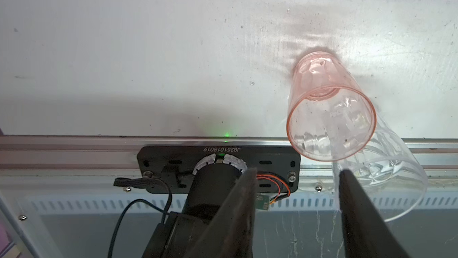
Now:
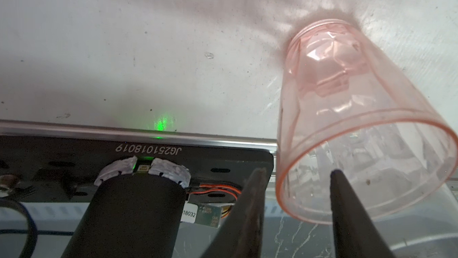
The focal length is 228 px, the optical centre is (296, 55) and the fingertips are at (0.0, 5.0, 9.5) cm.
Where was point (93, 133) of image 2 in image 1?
[191, 141]
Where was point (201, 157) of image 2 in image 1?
[252, 152]
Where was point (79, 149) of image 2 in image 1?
[184, 152]
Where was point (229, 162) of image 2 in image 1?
[270, 155]
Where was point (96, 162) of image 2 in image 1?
[192, 160]
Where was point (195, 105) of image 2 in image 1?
[247, 116]
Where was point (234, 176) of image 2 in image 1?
[275, 167]
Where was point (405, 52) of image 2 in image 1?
[368, 64]
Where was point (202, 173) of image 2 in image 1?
[254, 165]
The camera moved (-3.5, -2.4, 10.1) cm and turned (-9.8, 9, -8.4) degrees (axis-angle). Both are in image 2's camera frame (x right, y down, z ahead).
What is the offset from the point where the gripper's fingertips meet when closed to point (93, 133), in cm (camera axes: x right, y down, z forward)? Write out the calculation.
Match in image 1: (191, 141)
Lens distortion: small, but non-square pixels can throw off triangulation
Depth ≈ 16.3 cm
Right of the camera ≈ -14.6 cm
Down from the camera ≈ 5.2 cm
From the fingertips = (right, down, depth) - fingertips = (-14.6, 5.2, 16.3) - (0.0, 5.0, 9.5) = (-14.6, 0.2, 6.8) cm
Between the fingers? no
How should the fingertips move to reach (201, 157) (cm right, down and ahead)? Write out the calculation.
Match in image 1: (252, 152)
Lens distortion: small
Corrected for the turn = (252, 152) rotated by (9.8, -9, 8.4) degrees = (206, 102)
Disparity in y = 102 - 157 = -55 px
Pixels from centre = 102 - 55 = 47 px
Depth = (focal length × move down - pixels from centre × move ahead) / disparity = (228 × (-2.4) - 47 × 10.1) / (-55) = (-547.2 - 474.7) / (-55) = -1021.9 / (-55) = 18.6 cm
Right of the camera ≈ -7.7 cm
Down from the camera ≈ 7.7 cm
From the fingertips = (right, down, depth) - fingertips = (-7.7, 7.7, 18.6) - (0.0, 5.0, 9.5) = (-7.7, 2.7, 9.1) cm
Between the fingers? no
